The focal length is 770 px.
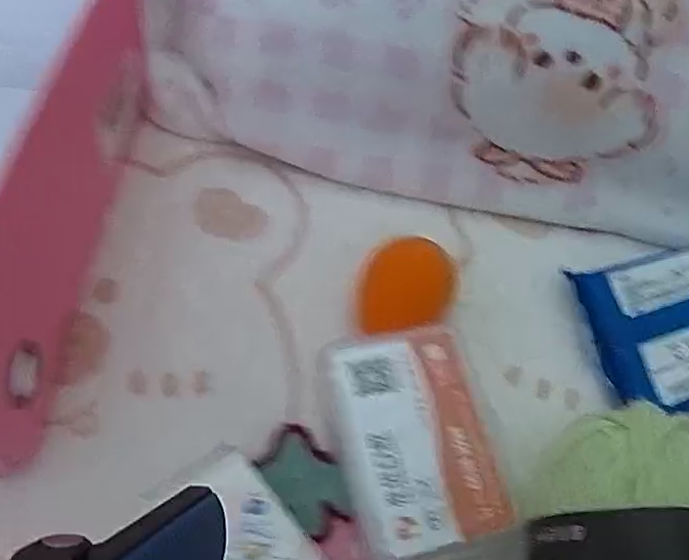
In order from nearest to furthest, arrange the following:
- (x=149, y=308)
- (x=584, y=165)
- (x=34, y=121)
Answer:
(x=34, y=121), (x=149, y=308), (x=584, y=165)

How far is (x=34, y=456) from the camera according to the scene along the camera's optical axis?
0.920ft

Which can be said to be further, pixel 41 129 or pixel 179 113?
pixel 179 113

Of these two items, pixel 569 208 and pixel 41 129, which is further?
pixel 569 208

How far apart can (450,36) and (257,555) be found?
0.749 feet

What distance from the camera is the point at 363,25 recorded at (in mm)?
326

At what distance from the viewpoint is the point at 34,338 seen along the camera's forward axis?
0.27 meters

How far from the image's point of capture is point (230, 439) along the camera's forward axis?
294 millimetres

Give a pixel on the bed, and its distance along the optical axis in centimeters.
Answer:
(209,320), 32.1 centimeters

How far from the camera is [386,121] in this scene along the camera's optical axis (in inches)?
13.65

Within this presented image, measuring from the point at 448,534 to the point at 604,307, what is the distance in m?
0.14

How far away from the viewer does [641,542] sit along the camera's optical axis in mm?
218

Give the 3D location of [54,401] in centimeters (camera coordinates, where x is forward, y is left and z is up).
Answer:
(29.4, 12.0, -4.8)

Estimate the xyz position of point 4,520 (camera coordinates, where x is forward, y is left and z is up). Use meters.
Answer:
(0.264, 0.134, -0.089)

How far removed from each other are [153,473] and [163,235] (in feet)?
0.36

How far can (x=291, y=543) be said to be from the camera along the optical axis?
0.26 meters

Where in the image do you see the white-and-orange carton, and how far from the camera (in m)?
(417, 462), 0.265 m

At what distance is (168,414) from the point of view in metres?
0.30

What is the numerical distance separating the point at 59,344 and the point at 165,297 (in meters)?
0.05
